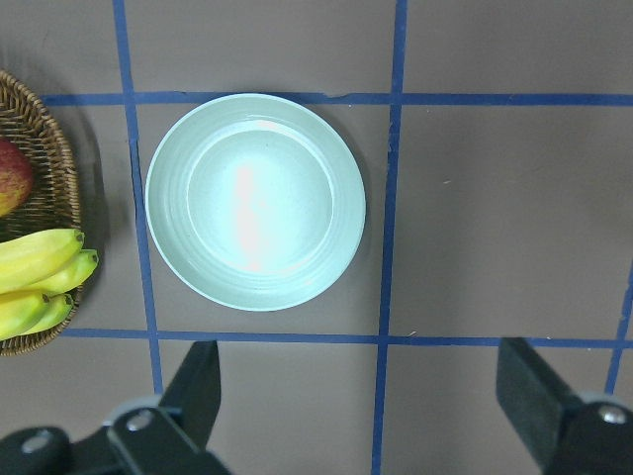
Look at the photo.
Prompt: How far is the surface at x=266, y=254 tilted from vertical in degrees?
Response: 88

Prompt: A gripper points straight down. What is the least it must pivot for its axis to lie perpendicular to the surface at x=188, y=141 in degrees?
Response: 31

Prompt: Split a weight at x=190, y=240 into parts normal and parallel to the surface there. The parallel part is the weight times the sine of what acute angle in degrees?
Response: 22

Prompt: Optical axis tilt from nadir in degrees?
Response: 17

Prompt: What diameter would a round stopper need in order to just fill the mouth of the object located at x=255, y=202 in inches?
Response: 7.3

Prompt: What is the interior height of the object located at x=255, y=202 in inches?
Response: 0.7

